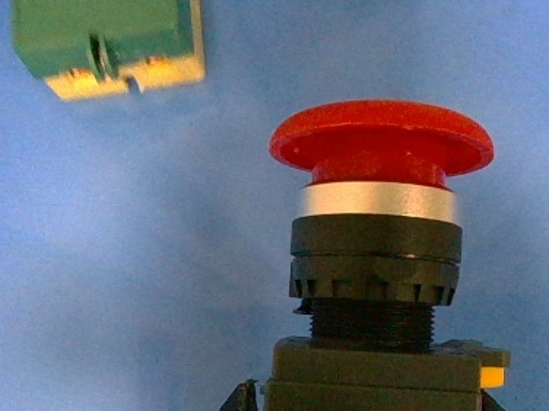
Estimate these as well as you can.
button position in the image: (377, 273)
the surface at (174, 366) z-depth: 14.9 cm
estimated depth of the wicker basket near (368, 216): wicker basket not found
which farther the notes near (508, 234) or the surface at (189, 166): no notes in this image
